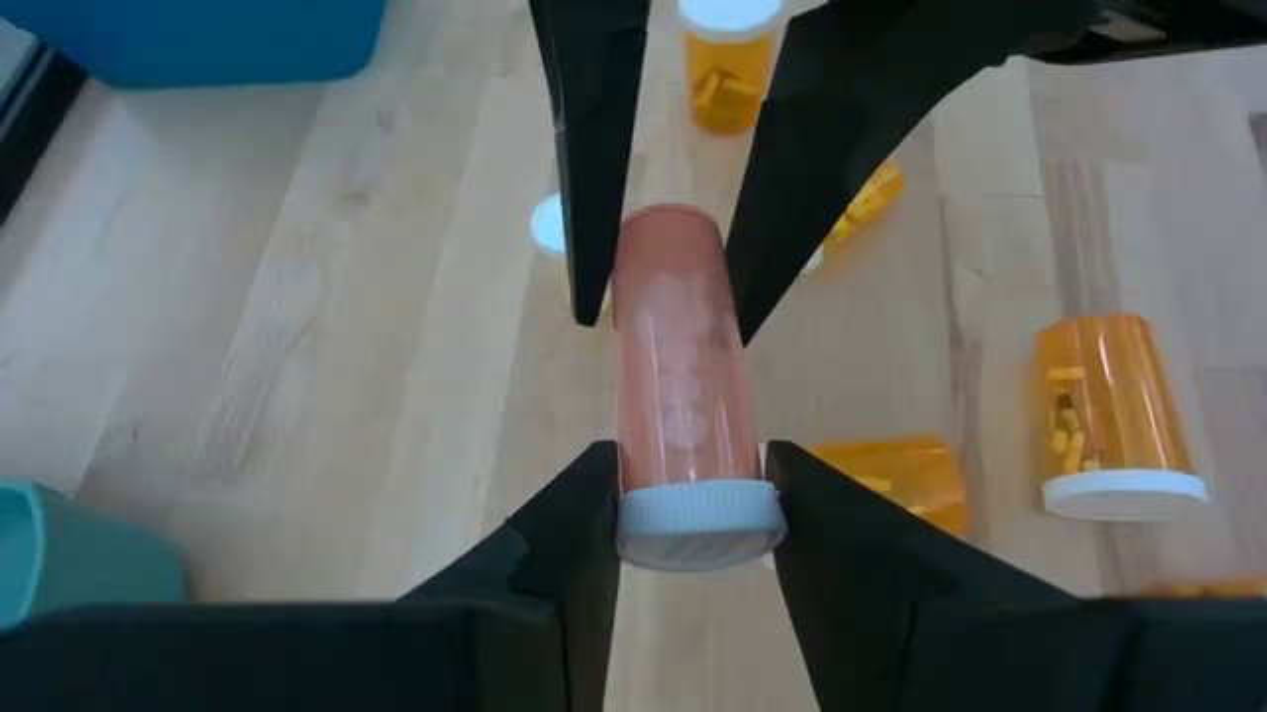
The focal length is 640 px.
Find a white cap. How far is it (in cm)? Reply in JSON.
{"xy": [701, 525], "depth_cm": 8.3}
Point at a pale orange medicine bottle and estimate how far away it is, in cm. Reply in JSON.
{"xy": [1123, 477], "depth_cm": 20.2}
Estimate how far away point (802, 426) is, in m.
0.262
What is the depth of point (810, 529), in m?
0.084
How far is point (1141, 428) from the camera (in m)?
0.213
